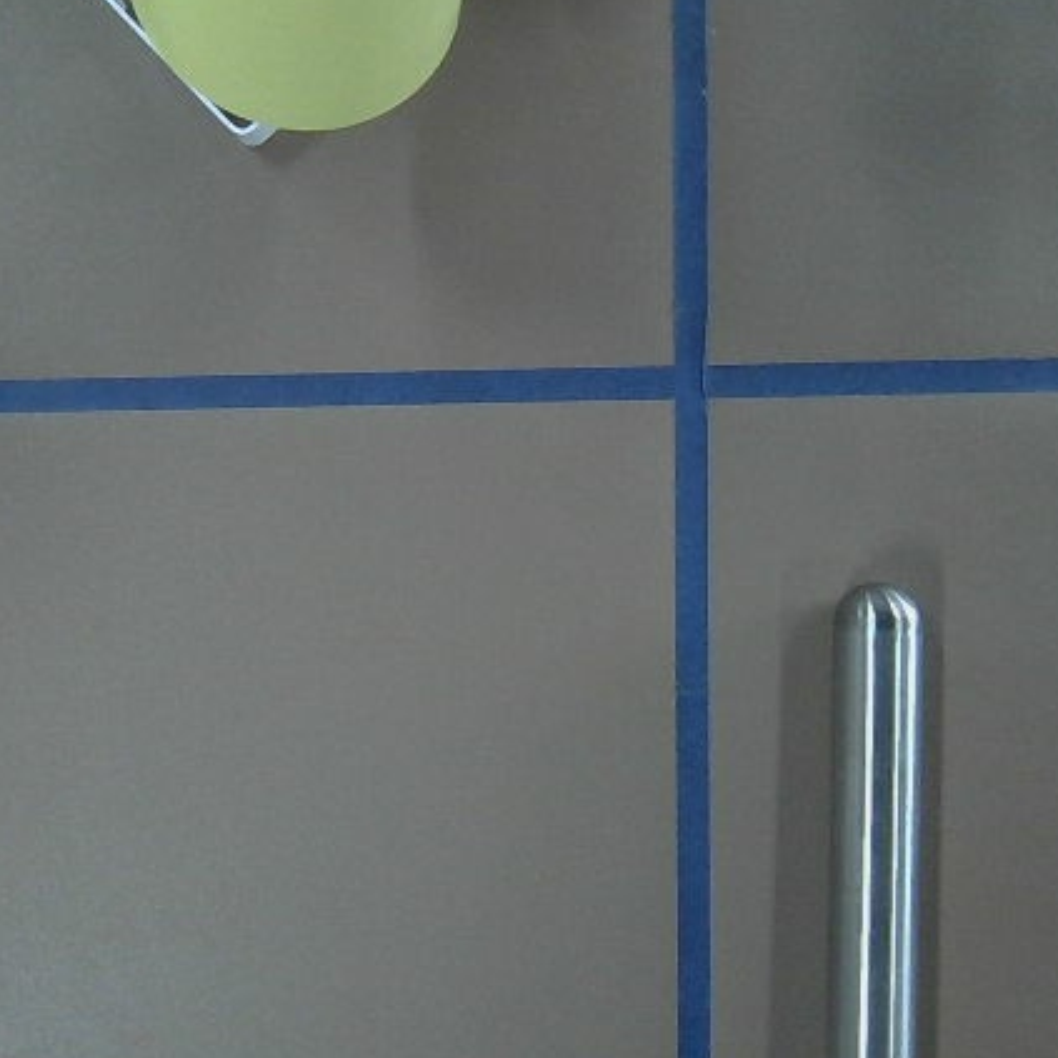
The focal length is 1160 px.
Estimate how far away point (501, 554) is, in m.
0.349
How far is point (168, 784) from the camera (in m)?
0.357
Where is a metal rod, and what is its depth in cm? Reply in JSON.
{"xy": [879, 854], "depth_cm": 34.1}
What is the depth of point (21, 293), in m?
0.349
